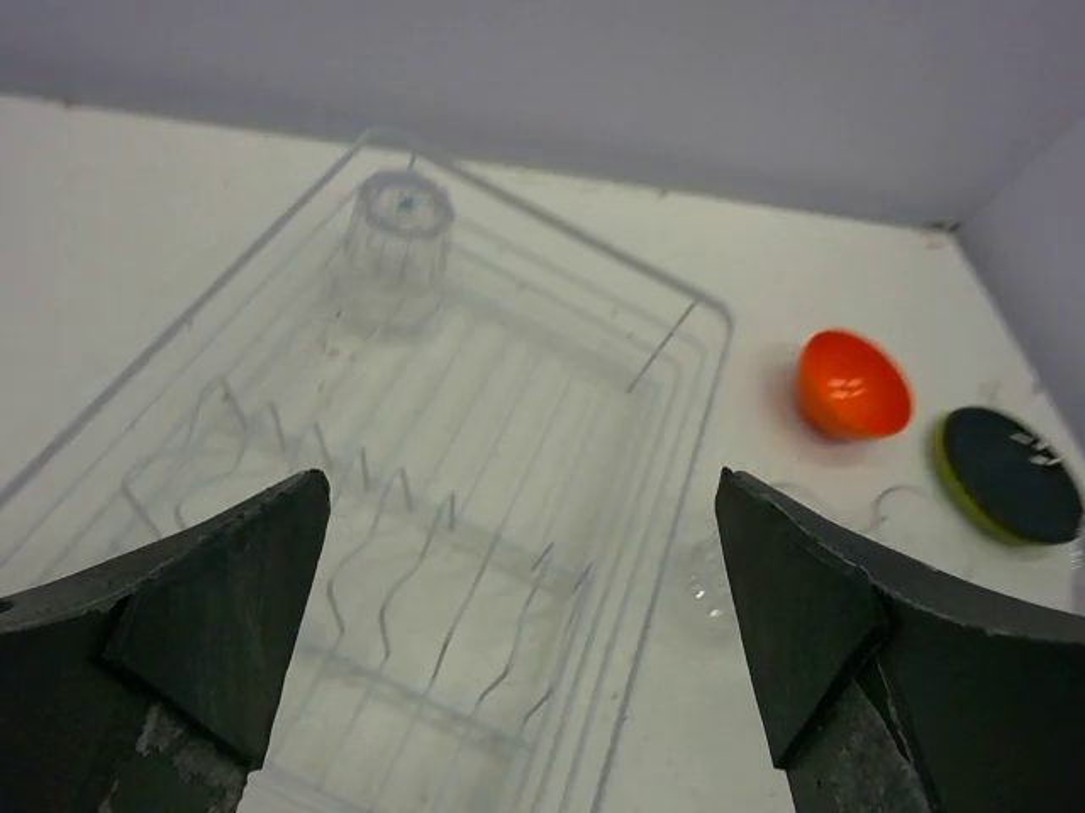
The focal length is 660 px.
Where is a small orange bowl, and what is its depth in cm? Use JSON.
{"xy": [853, 390], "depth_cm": 62.0}
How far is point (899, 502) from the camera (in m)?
0.603
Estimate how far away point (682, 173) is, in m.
0.756
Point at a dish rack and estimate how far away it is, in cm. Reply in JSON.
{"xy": [495, 381], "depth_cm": 53.8}
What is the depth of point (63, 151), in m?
0.526
